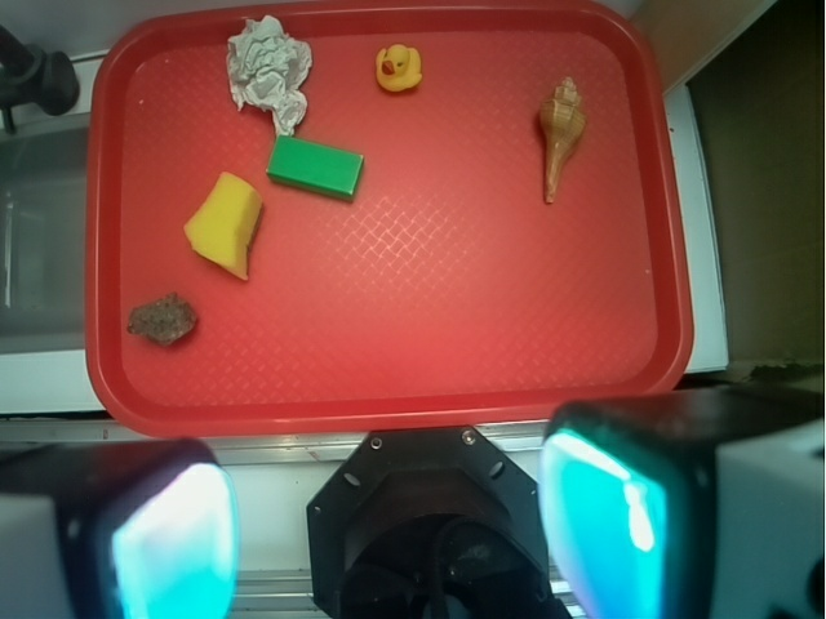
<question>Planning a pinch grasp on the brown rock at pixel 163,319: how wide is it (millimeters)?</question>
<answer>around 31mm</answer>
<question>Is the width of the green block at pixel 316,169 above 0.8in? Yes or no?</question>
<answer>yes</answer>
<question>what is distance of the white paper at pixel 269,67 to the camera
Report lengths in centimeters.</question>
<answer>around 28.8cm</answer>
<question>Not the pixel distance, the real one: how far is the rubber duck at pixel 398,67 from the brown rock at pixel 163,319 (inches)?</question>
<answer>around 9.3in</answer>
